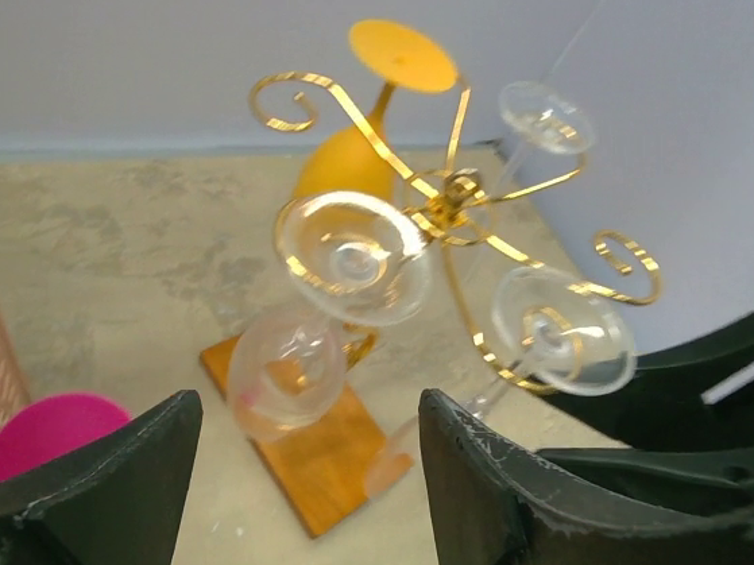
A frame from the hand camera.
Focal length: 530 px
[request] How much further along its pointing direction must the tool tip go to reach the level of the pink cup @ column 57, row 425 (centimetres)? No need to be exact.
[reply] 9 cm
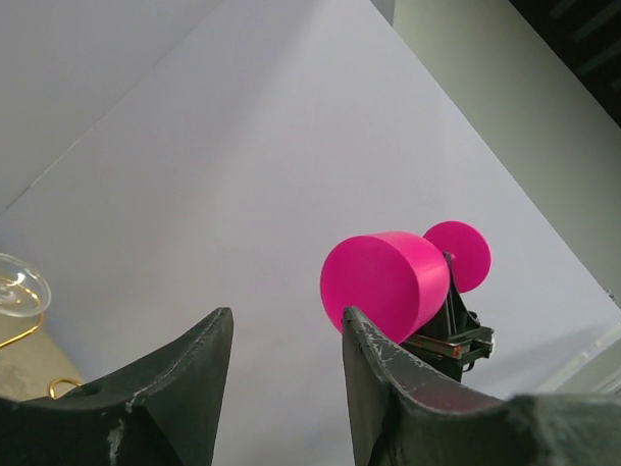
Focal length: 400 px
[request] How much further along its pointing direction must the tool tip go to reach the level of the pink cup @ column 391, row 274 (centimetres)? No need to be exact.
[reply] 9 cm
